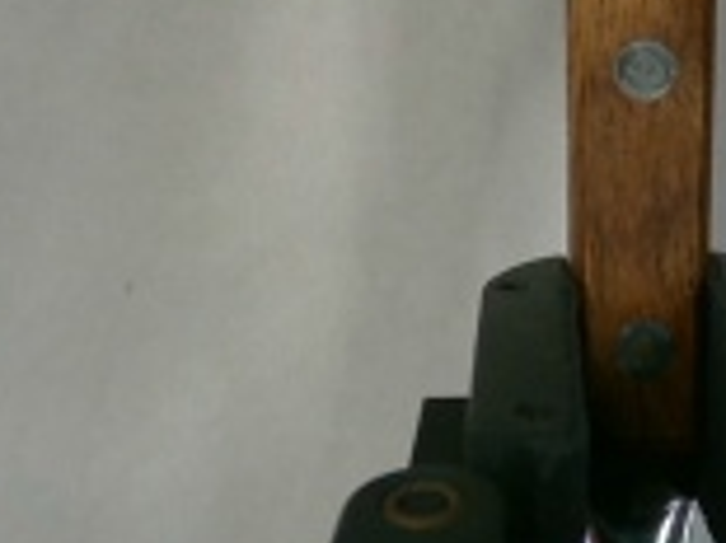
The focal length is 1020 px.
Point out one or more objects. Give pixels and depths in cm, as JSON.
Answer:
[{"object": "handle", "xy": [639, 11], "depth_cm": 8.1}]

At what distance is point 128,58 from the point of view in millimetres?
163

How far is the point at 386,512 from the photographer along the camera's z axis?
66 millimetres

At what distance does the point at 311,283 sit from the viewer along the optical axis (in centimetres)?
15.6

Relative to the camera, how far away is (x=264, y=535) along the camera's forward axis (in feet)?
0.512

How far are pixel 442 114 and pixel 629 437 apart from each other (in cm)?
7.7

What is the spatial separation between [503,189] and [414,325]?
2.4 cm

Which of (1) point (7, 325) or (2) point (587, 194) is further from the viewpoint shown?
(1) point (7, 325)

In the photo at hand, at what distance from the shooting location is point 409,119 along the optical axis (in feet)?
0.505

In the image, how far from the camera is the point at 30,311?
0.541ft

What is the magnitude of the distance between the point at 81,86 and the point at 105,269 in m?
0.028

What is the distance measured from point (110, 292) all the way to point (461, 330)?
5.3cm

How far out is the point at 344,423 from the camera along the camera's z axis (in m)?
0.154

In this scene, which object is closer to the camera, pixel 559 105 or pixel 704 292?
pixel 704 292

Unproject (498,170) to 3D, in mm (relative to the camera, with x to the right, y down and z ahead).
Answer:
(21, -15, 151)

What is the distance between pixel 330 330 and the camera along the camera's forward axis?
0.155m

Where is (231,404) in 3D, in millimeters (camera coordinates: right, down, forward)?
(-19, 20, 158)
